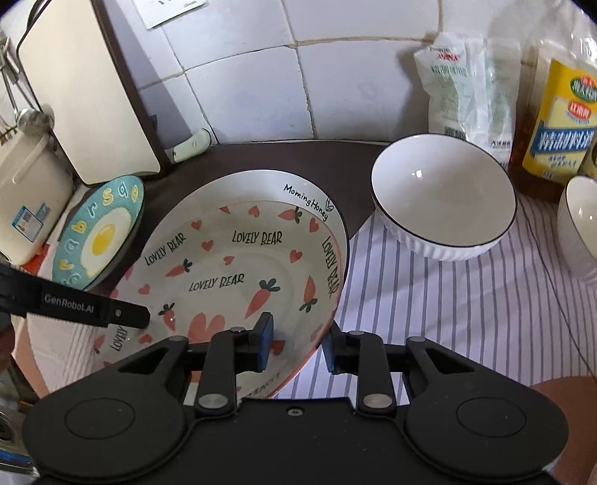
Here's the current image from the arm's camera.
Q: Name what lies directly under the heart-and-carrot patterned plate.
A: another white plate
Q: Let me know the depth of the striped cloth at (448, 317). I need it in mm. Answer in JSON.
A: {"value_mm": 183}
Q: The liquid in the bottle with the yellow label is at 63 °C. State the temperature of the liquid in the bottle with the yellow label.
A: The liquid in the bottle is at 63 °C.
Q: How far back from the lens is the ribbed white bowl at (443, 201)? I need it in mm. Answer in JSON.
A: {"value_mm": 210}
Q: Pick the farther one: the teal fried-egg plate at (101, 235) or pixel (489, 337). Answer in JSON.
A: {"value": "teal fried-egg plate at (101, 235)"}
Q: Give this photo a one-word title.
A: Dishes
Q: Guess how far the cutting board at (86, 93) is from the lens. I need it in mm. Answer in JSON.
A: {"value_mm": 252}
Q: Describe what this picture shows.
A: A black gripper reaches toward patterned plates on a kitchen counter, with white bowls, a striped cloth and a yellow-labelled bottle nearby.
